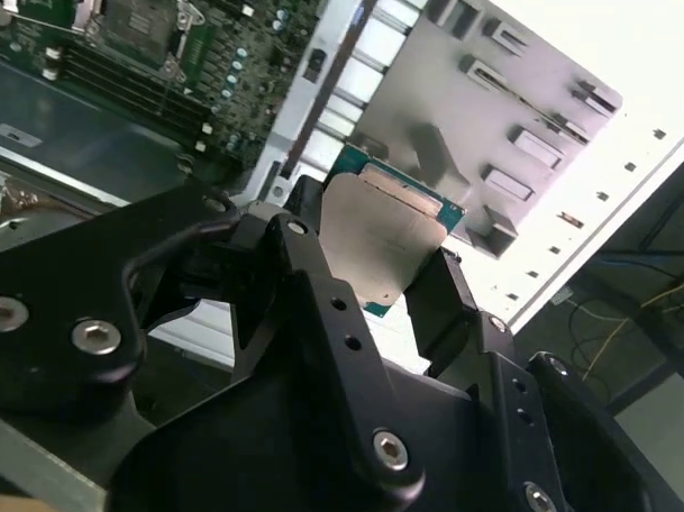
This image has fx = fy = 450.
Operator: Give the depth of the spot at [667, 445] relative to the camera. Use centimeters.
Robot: 164.1 centimeters
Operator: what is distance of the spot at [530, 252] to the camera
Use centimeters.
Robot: 53.3 centimeters
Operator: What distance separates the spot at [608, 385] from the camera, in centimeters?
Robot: 179.4 centimeters
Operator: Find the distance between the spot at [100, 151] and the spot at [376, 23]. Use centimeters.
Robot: 27.2 centimeters
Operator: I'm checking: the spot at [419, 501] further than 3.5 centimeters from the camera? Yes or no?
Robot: Yes
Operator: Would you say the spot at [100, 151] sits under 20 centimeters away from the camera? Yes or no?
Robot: No
